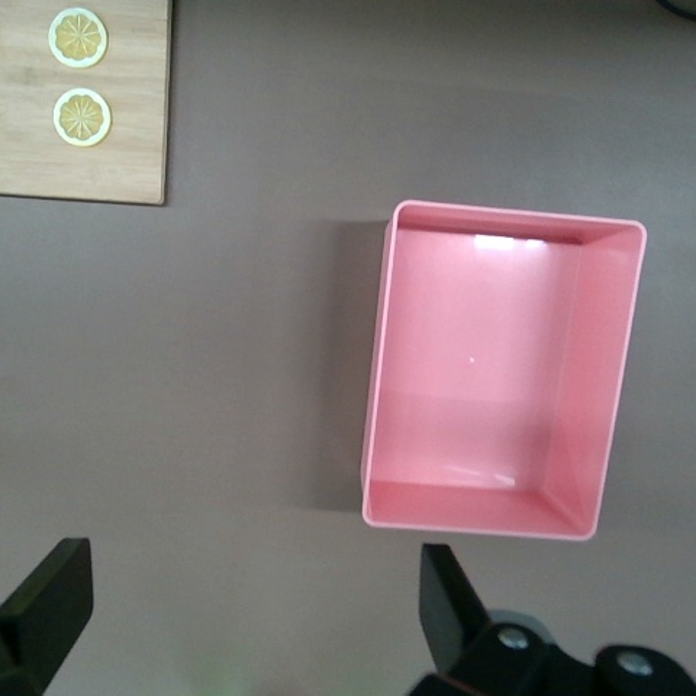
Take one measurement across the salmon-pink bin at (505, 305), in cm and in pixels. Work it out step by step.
True size ≈ 31.9 cm
Edges: (485, 532), (517, 211)
Size in pixels = √((517 - 485)² + (532 - 211)²) = 323 px
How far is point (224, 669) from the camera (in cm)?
69.2
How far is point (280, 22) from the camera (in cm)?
58.2
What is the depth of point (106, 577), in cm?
67.3
